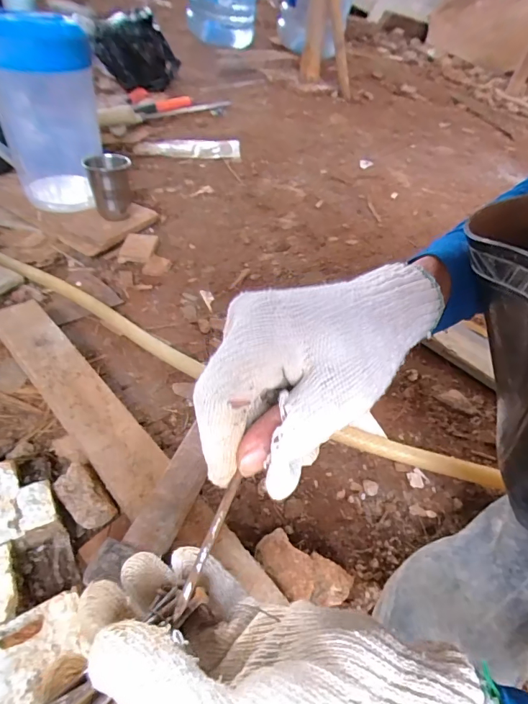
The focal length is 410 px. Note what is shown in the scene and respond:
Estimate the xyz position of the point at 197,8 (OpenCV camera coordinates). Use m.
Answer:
(-0.270, -1.394, 1.647)

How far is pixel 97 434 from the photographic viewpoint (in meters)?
0.397

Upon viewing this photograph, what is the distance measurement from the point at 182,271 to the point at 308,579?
0.487 meters

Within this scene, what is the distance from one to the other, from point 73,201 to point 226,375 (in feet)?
2.277

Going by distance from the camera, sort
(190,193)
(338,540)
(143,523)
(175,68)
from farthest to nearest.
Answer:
(175,68) > (190,193) > (338,540) > (143,523)

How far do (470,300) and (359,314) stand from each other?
0.128 m

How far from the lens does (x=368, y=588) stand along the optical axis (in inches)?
14.12

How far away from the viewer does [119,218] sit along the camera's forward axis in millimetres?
720

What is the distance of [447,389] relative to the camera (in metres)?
0.515

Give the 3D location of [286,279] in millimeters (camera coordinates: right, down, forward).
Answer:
(36, -115, 648)

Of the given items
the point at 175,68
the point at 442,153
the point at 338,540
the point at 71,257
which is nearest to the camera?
the point at 338,540

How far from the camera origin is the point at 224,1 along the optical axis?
1.599 metres

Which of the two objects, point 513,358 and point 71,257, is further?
point 71,257

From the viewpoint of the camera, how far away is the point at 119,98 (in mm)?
1268

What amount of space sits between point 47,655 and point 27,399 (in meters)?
0.278

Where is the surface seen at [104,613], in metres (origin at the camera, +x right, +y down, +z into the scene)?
(-0.075, 0.123, 0.192)

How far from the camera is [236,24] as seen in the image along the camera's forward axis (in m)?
1.539

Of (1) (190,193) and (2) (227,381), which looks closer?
(2) (227,381)

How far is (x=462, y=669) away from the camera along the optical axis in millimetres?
163

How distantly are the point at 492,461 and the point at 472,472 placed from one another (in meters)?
0.048

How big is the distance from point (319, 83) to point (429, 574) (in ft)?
4.470

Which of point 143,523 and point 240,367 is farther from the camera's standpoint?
point 143,523

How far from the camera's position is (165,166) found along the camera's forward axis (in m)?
0.901
